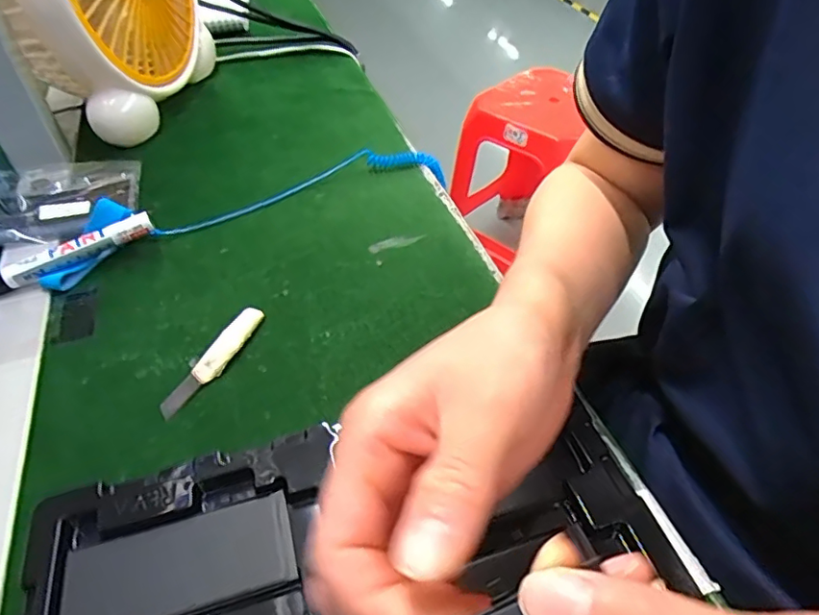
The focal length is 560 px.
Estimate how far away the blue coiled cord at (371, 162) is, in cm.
45.7
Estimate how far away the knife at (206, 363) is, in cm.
33.3
